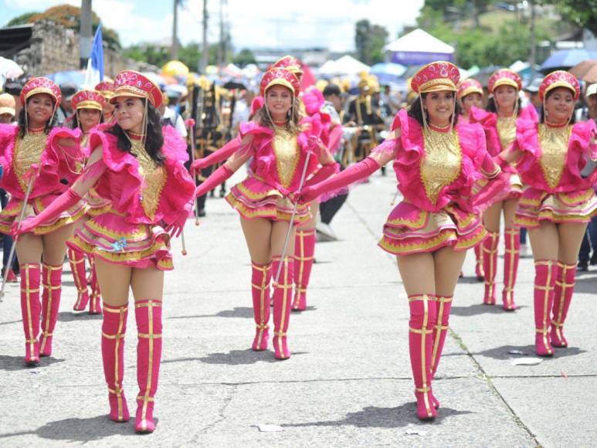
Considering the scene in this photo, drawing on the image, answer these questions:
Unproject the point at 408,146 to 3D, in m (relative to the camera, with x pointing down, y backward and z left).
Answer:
(-0.47, -6.25, -0.67)

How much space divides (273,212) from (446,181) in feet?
6.65

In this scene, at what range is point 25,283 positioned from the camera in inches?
298

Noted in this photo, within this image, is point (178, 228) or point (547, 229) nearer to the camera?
point (178, 228)

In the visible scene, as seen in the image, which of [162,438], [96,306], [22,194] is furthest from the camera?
[96,306]

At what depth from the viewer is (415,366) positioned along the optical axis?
20.4ft

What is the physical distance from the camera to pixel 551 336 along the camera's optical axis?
8180 mm

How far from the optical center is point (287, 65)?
9289mm

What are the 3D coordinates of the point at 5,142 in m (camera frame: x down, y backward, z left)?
(-0.62, -7.85, 2.22)

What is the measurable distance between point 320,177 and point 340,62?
3386cm

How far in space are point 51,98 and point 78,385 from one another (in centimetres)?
221

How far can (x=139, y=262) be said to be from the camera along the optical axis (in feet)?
19.4

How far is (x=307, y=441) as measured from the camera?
577 cm

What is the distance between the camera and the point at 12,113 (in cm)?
1021

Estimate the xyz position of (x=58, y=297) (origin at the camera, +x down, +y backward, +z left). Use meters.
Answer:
(0.56, -7.91, 1.83)

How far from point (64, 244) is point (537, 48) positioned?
6789 cm

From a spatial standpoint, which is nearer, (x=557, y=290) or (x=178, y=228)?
(x=178, y=228)

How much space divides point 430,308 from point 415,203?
0.65 m

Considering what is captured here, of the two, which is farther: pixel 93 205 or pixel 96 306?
pixel 96 306

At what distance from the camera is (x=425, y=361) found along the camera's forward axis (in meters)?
6.21

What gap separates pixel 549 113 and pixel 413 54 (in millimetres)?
25675

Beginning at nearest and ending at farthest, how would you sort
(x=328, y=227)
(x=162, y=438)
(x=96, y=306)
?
1. (x=162, y=438)
2. (x=96, y=306)
3. (x=328, y=227)

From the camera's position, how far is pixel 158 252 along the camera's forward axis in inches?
235
